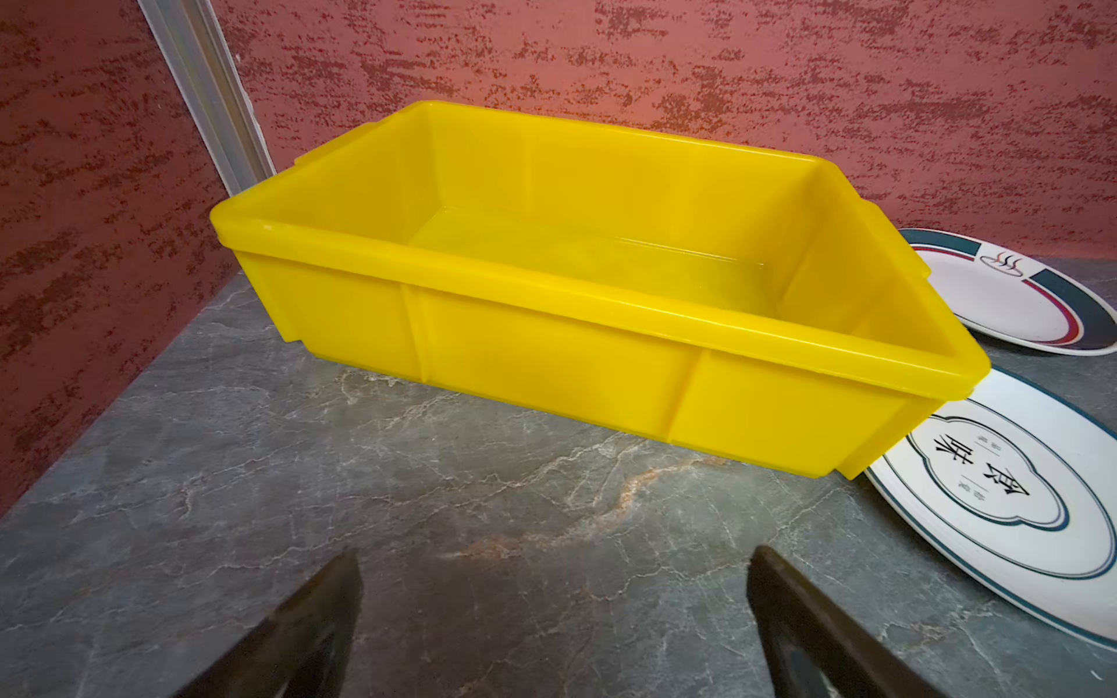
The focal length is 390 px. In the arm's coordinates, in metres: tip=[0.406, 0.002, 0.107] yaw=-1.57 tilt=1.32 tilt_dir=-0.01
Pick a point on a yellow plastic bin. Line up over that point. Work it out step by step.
Yellow plastic bin: pixel (657, 328)
Going straight down, the gripper lands at: (535, 676)
Gap right in the picture ≈ 0.046 m
Gap up in the picture ≈ 0.095 m
Picture right, in the arm's axes = (cos(yaw), sin(yaw)) = (cos(-1.57), sin(-1.57)) = (0.001, -1.000)
Picture up, in the arm's axes = (-sin(yaw), cos(yaw)) = (1.000, 0.001)
Move = gap right × picture right + gap up × picture up = 0.046 × (0.001, -1.000) + 0.095 × (1.000, 0.001) = (0.095, -0.046) m
Target = tip + move = (0.406, 0.002) + (0.095, -0.046) = (0.501, -0.044) m
Distance to move = √(0.095² + (-0.046)²) = 0.106 m
Lined up before the move (within 0.02 m)? 0.106 ≥ 0.02, so no
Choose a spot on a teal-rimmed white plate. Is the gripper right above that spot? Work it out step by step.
Teal-rimmed white plate: pixel (998, 478)
Going straight down, the gripper lands at: (535, 676)
Gap right in the picture ≈ 0.267 m
Gap up in the picture ≈ 0.086 m
Picture right, in the arm's axes = (cos(yaw), sin(yaw)) = (cos(-1.57), sin(-1.57)) = (0.001, -1.000)
Picture up, in the arm's axes = (-sin(yaw), cos(yaw)) = (1.000, 0.001)
Move = gap right × picture right + gap up × picture up = 0.267 × (0.001, -1.000) + 0.086 × (1.000, 0.001) = (0.086, -0.267) m
Target = tip + move = (0.406, 0.002) + (0.086, -0.267) = (0.492, -0.265) m
Distance to move = √(0.086² + (-0.267)²) = 0.281 m
Lined up (within 0.02 m)? 0.281 ≥ 0.02, so no
